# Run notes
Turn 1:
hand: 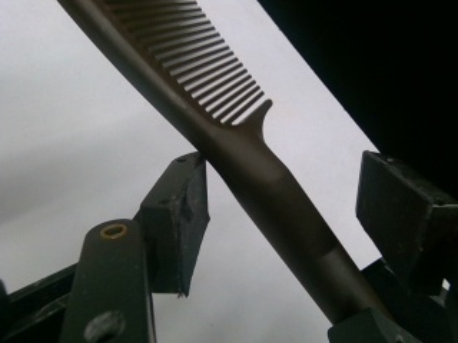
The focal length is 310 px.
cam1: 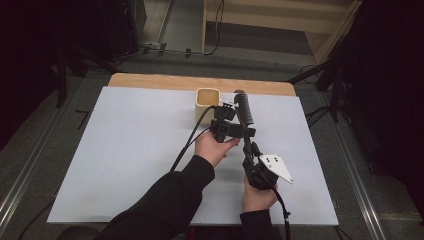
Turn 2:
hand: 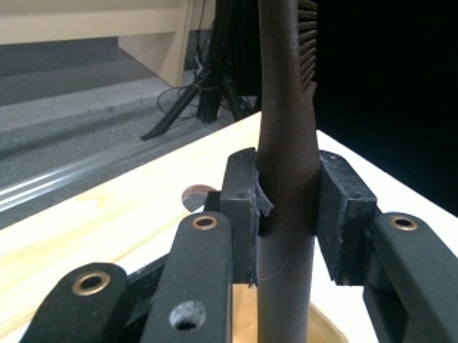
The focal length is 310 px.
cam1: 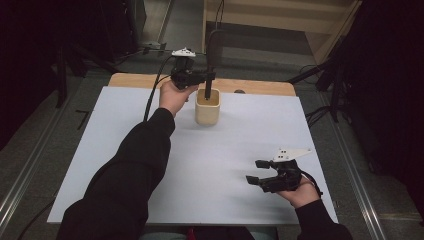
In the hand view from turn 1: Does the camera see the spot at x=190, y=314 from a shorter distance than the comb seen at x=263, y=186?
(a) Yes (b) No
b
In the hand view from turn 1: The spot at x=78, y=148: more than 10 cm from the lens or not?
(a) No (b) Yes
b
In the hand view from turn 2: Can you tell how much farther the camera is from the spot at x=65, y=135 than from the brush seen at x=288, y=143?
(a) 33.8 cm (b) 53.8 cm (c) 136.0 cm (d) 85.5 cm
c
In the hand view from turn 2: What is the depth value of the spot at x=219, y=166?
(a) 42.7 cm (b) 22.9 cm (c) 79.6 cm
a
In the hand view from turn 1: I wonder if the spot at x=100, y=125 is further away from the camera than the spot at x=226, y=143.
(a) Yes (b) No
a
